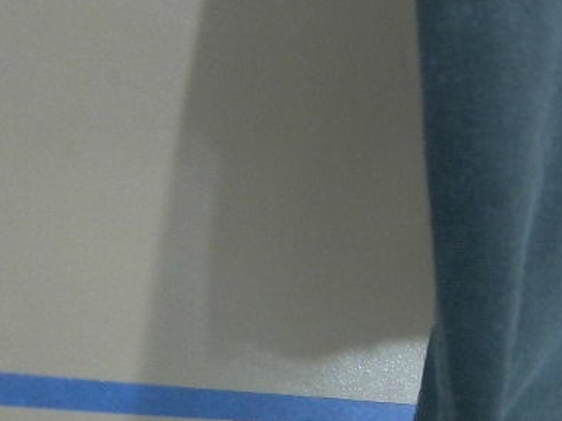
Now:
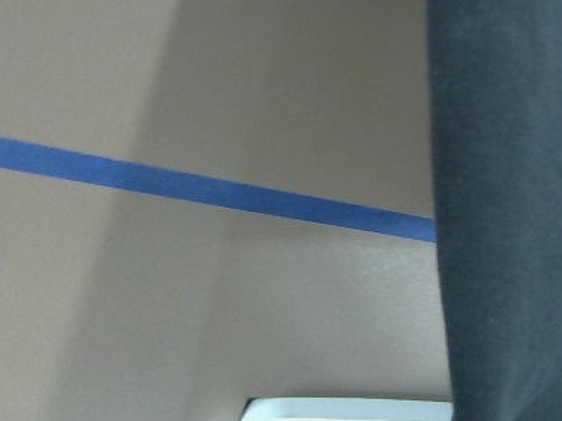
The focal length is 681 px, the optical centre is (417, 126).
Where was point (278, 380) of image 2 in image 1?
out of view
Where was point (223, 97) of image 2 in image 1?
[124, 288]
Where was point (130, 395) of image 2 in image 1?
out of view
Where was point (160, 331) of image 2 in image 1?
out of view
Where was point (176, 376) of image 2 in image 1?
out of view
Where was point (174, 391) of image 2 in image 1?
out of view
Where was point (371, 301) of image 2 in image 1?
out of view
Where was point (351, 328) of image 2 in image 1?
out of view
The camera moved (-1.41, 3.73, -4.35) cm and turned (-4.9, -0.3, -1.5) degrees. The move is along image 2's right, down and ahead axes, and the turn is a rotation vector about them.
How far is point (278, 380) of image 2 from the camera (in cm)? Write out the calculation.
Same point in image 1: out of view, so can't triangulate
Depth by eye ≈ 27.2 cm
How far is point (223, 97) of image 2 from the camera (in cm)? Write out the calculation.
Same point in image 1: (124, 288)
Lens distortion: small
Corrected for the turn = (124, 288) rotated by (4.9, 0.3, 1.5) degrees = (130, 220)
Shift in y = 220 − 97 = 123 px
Pixels from centre = 220 − 126 = 94 px
Depth = (focal length × move down − pixels from centre × move ahead) / shift = (681 × 3.73 − 94 × (-4.35)) / 123 = (2540.13 − (-408.9)) / 123 = 2949.03 / 123 = 24.0 cm
